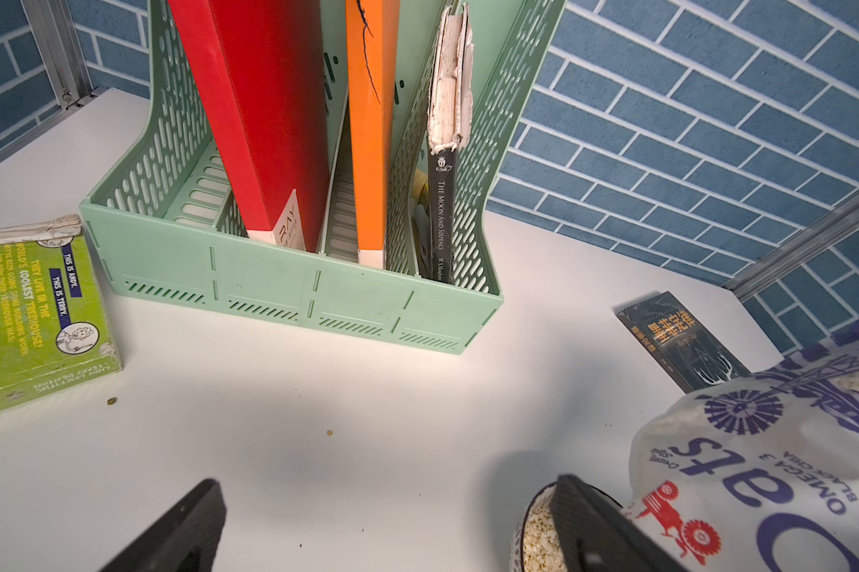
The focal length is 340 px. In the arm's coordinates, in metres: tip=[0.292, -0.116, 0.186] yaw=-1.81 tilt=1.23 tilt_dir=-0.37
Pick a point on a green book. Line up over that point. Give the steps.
Green book: pixel (9, 339)
Spot straight below the gripper: (298, 560)
Gap right in the picture ≈ -0.207 m
Gap up in the picture ≈ 0.103 m
Picture right, in the arm's axes = (cos(yaw), sin(yaw)) = (cos(-1.81), sin(-1.81)) = (-0.237, -0.972)
Picture up, in the arm's axes = (-sin(yaw), cos(yaw)) = (0.972, -0.237)
Move = gap right × picture right + gap up × picture up = -0.207 × (-0.237, -0.972) + 0.103 × (0.972, -0.237) = (0.149, 0.177) m
Goal = tip + move = (0.292, -0.116) + (0.149, 0.177) = (0.441, 0.061) m
Length of the move = √(0.149² + 0.177²) = 0.231 m
Lined up to begin with (within 0.02 m)? 0.231 ≥ 0.02, so no
